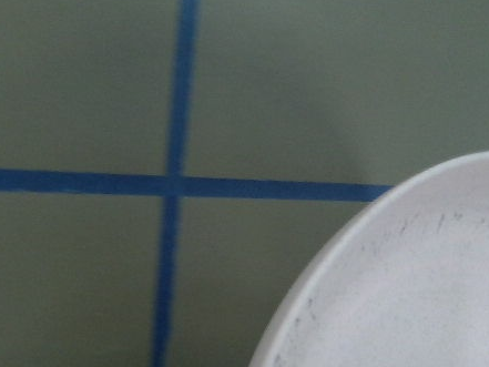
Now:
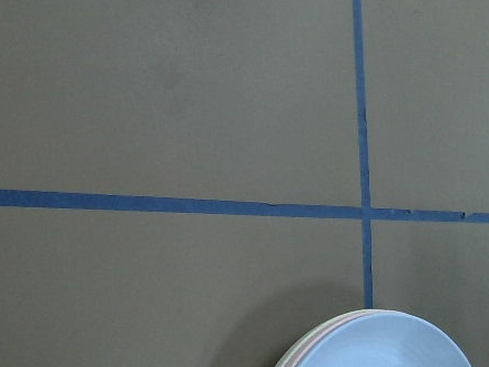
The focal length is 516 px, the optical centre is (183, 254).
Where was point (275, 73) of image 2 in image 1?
out of view
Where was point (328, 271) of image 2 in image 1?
out of view
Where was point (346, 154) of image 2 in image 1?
out of view
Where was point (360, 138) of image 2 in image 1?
out of view
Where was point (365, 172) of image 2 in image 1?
out of view
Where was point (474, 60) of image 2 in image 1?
out of view
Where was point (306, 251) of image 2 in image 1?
out of view
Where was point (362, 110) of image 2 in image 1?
out of view
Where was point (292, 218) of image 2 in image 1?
out of view
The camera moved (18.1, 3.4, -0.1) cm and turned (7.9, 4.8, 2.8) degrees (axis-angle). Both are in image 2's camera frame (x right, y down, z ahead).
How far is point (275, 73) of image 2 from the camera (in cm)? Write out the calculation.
Match in image 1: out of view, so can't triangulate
Depth ~ 38.9 cm
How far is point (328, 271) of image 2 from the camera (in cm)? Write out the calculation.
Match in image 1: out of view, so can't triangulate
Depth ~ 40.3 cm
